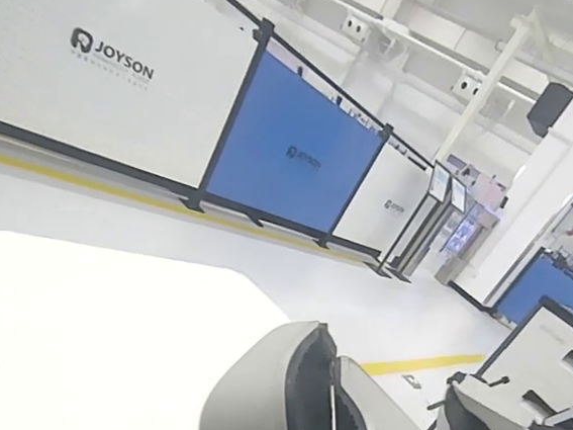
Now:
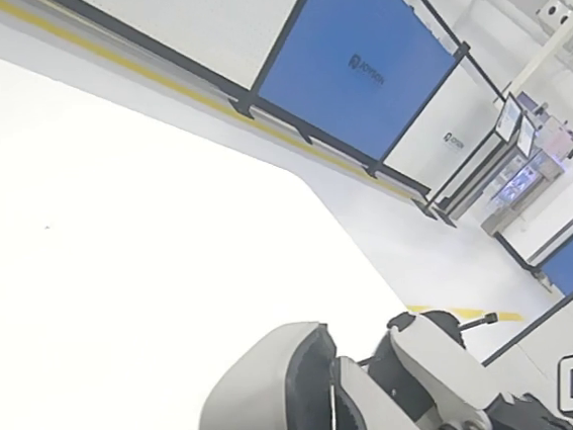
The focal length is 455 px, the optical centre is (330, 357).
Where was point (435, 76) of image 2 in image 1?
[366, 155]
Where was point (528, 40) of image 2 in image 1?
[447, 112]
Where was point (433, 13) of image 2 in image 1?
[355, 104]
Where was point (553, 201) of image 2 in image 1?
[495, 247]
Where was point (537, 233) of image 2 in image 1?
[486, 276]
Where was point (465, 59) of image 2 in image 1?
[391, 137]
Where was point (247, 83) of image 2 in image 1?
[194, 182]
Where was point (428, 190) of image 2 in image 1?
[379, 252]
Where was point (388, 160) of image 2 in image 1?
[337, 231]
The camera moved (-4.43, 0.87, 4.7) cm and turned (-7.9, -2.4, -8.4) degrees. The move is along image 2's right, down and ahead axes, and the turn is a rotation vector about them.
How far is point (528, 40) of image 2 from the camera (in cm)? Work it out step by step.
In image 1: (447, 112)
Lens distortion: small
Corrected for the turn = (447, 112) rotated by (7.9, 2.4, 8.4) degrees = (522, 44)
Parallax in x = 522 − 528 = -6 px, too small to triangulate
Depth by eye ≈ 444.8 cm
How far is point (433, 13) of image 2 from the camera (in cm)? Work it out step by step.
In image 1: (355, 104)
Lens distortion: small
Corrected for the turn = (355, 104) rotated by (7.9, 2.4, 8.4) degrees = (423, 22)
Parallax in x = 423 − 433 = -10 px
Pixels from centre = 423 − 330 = 93 px
Depth = (focal length × move right − pixels from centre × move ahead) / parallax = (455 × (-4.43) − 93 × 4.7) / (-10) = (-2015.65 − 437.1) / (-10) = -2452.75 / (-10) = 245.3 cm
